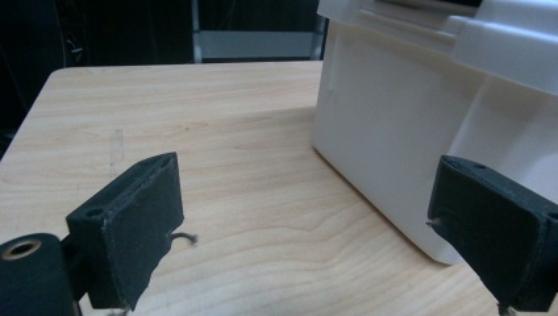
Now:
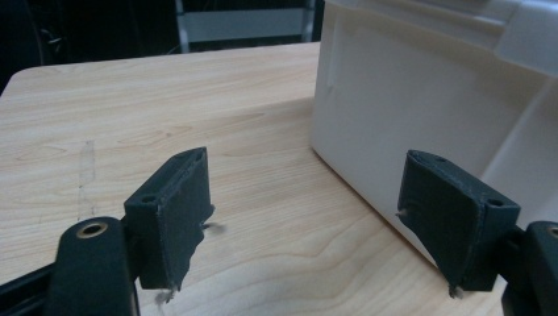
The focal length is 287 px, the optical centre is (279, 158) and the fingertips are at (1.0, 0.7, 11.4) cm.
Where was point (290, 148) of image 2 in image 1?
[293, 146]
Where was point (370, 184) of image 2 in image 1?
[362, 175]
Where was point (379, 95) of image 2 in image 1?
[370, 96]
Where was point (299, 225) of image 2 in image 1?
[298, 206]
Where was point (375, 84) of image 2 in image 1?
[367, 87]
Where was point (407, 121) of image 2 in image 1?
[392, 118]
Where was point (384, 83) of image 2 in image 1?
[375, 86]
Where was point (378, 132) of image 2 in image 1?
[369, 128]
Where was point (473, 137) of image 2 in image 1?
[439, 128]
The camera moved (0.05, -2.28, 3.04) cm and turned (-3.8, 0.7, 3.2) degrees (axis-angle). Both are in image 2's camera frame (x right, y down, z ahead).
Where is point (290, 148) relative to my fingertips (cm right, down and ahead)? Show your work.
In image 1: (293, 146)
Lens distortion: small
With the camera's turn undone = (293, 146) rotated by (3.8, -0.7, -3.2) degrees = (288, 126)
Parallax in y = 126 - 148 = -22 px
Pixels from centre = 126 - 158 = -32 px
Depth = (focal length · move down - pixels from centre · move ahead) / parallax = (287 · (-2.28) - (-32) · 3.04) / (-22) = (-654.36 - (-97.28)) / (-22) = -557.08 / (-22) = 25.3 cm
Right of the camera = (x - centre x) · depth / focal length = (290 - 279) · 25.3 / 287 = 1.0 cm
Down from the camera = (y - centre y) · depth / focal length = (148 - 158) · 25.3 / 287 = -0.9 cm
From the fingertips = (right, down, depth) - fingertips = (1.0, -0.9, 25.3) - (1.0, 0.7, 11.4) = (0.0, -1.6, 13.9) cm
Is that point where the fingertips would close? no
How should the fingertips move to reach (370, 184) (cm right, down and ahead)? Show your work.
In image 1: (362, 175)
Lens distortion: small
With the camera's turn undone = (362, 175) rotated by (3.8, -0.7, -3.2) degrees = (358, 151)
Parallax in y = 151 - 184 = -33 px
Pixels from centre = 151 - 158 = -7 px
Depth = (focal length · move down - pixels from centre · move ahead) / parallax = (287 · (-2.28) - (-7) · 3.04) / (-33) = (-654.36 - (-21.28)) / (-33) = -633.08 / (-33) = 19.2 cm
Right of the camera = (x - centre x) · depth / focal length = (370 - 279) · 19.2 / 287 = 6.1 cm
Down from the camera = (y - centre y) · depth / focal length = (184 - 158) · 19.2 / 287 = 1.7 cm
From the fingertips = (right, down, depth) - fingertips = (6.1, 1.7, 19.2) - (1.0, 0.7, 11.4) = (5.1, 1.0, 7.8) cm
Is that point where the fingertips would close? no
